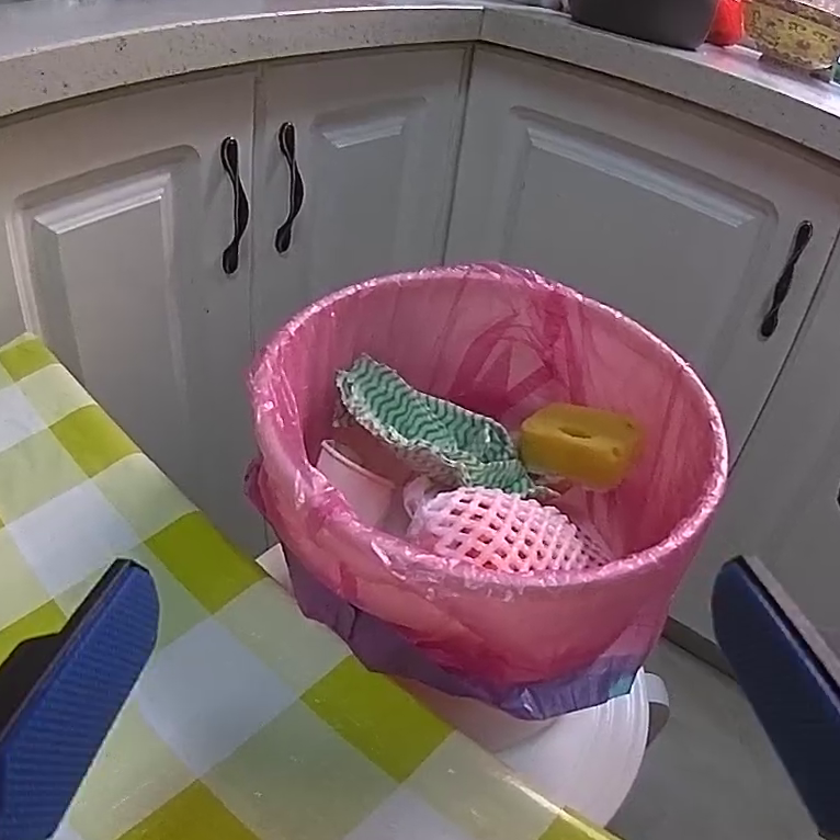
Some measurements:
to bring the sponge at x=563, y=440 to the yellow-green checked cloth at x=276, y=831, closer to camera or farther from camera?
Closer
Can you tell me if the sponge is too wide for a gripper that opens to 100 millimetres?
No
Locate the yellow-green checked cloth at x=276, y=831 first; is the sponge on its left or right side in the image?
Right
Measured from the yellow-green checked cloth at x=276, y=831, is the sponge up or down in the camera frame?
Up
